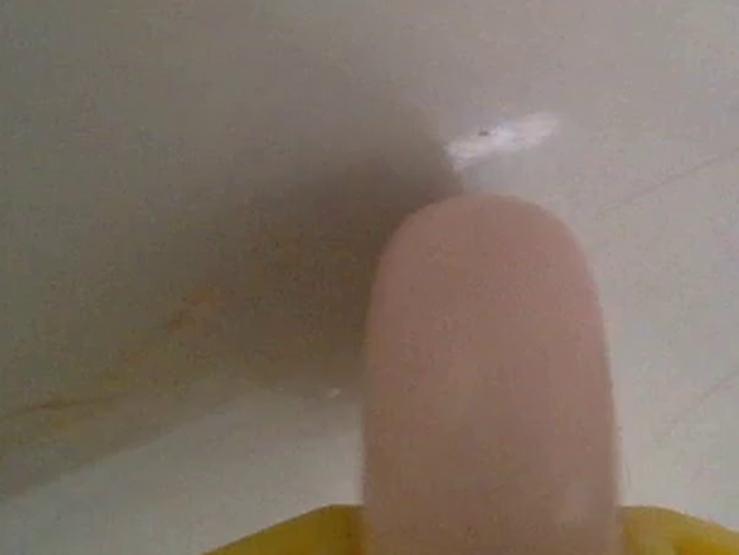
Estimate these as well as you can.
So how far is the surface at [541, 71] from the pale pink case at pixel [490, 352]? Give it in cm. 4.0
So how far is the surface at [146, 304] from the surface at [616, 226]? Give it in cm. 5.8
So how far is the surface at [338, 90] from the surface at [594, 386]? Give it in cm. 3.6
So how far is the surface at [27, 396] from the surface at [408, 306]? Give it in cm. 3.9
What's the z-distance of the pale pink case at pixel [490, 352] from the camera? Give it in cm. 7.1
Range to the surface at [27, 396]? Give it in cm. 9.2
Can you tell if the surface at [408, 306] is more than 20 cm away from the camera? nope
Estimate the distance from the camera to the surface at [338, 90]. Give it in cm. 8.9
